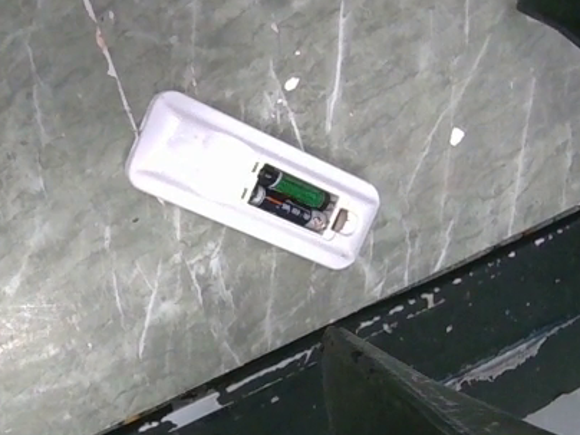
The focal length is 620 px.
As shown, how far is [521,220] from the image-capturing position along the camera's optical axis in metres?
0.41

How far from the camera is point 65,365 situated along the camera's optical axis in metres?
0.30

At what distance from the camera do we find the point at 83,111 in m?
0.28

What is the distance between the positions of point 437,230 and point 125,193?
0.607 ft

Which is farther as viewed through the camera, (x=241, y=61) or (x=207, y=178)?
(x=241, y=61)

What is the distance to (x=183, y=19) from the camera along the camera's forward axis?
0.976ft

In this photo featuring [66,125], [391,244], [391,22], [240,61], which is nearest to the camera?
[66,125]

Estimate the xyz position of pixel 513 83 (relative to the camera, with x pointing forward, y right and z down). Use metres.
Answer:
(0.387, 0.122, -0.074)

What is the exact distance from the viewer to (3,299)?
0.28 m

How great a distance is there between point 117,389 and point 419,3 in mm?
258

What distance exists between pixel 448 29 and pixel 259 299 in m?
0.18

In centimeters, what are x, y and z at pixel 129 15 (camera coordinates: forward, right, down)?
(28.6, -7.5, -9.4)

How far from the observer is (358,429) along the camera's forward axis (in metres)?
0.12

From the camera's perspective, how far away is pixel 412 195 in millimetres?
371

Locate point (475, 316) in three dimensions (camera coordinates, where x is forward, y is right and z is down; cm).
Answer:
(40.5, 11.1, 6.2)

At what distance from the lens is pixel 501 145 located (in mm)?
392

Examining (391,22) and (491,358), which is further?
(491,358)

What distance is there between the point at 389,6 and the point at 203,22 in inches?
4.02

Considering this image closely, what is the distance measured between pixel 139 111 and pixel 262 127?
2.52 inches

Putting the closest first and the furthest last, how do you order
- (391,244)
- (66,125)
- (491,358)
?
(66,125) < (391,244) < (491,358)

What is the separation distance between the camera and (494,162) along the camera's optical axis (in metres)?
0.39

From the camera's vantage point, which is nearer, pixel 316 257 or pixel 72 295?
pixel 72 295

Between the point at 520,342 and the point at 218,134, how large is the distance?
0.817 feet
